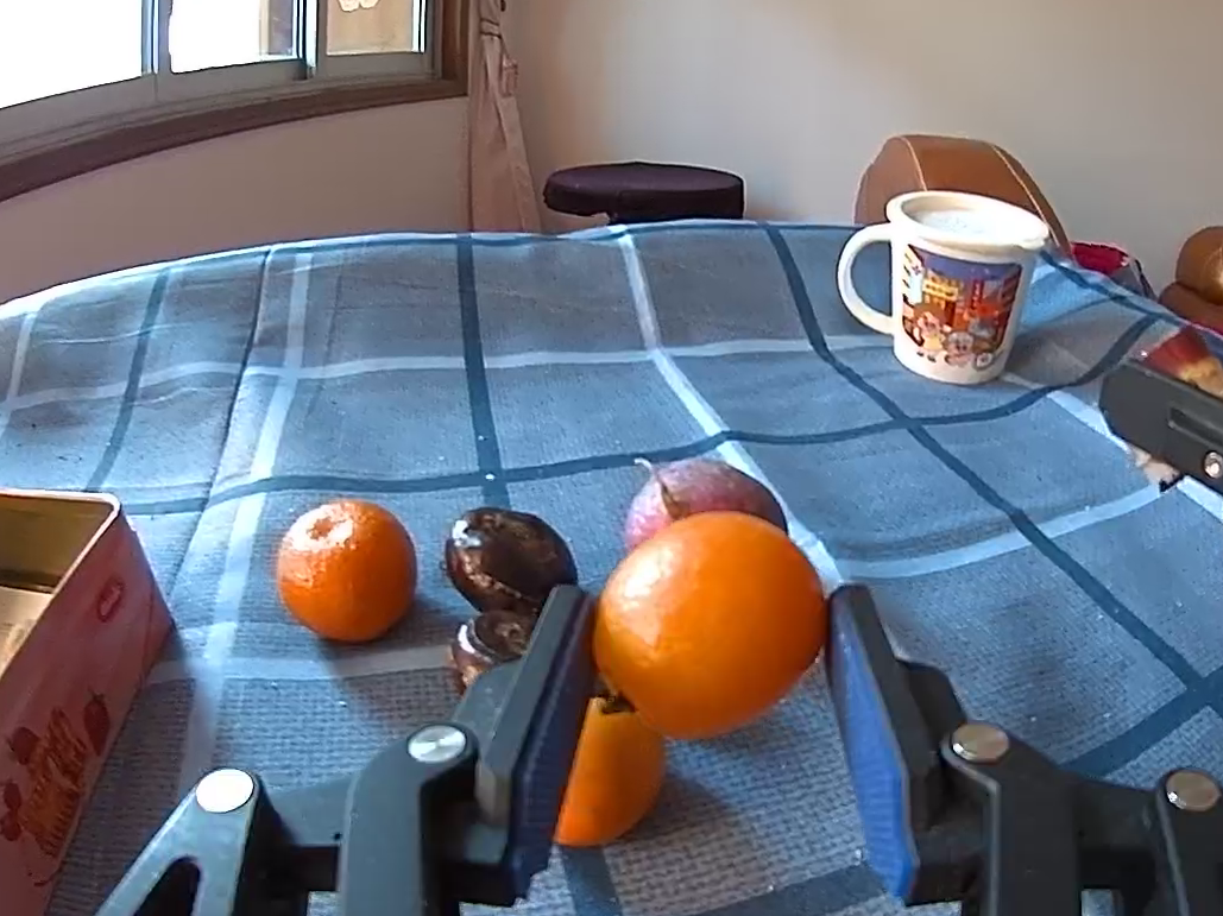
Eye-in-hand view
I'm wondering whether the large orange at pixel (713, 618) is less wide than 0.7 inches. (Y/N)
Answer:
N
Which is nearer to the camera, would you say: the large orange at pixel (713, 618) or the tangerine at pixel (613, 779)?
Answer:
the large orange
